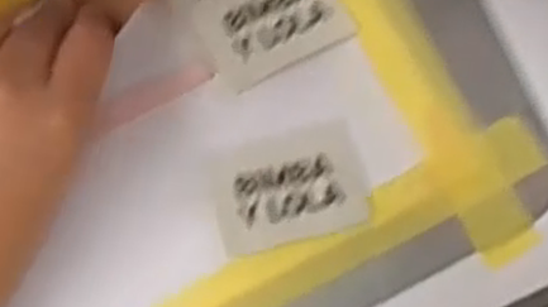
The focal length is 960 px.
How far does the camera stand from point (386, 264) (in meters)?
0.372

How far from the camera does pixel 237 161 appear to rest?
1.228 feet

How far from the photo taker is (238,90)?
0.382 meters

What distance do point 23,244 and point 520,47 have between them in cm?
20.7

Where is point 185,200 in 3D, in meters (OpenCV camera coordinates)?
(-0.034, 0.018, 0.367)

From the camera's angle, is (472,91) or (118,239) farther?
(472,91)

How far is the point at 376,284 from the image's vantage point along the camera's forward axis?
1.214 feet

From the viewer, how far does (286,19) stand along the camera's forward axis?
38.8 cm

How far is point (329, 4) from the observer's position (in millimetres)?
391

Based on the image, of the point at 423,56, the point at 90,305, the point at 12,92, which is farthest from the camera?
the point at 423,56

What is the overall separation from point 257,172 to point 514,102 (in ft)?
0.355

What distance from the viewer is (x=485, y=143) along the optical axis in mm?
383

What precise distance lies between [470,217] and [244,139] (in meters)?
0.092

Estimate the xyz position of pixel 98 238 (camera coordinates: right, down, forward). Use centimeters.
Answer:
(-6.6, 3.2, 35.5)

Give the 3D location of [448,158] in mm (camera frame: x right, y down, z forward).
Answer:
(68, 2, 380)

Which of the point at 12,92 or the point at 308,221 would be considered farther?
the point at 308,221

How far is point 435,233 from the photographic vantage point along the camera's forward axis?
37.5 centimetres

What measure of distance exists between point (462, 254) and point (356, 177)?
5.0 centimetres

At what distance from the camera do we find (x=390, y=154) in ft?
1.245

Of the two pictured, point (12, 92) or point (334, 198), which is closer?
point (12, 92)

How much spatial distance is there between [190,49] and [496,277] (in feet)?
0.491

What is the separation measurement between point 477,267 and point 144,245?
5.04 inches

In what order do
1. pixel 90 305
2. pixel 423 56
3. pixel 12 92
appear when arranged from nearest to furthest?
1. pixel 12 92
2. pixel 90 305
3. pixel 423 56
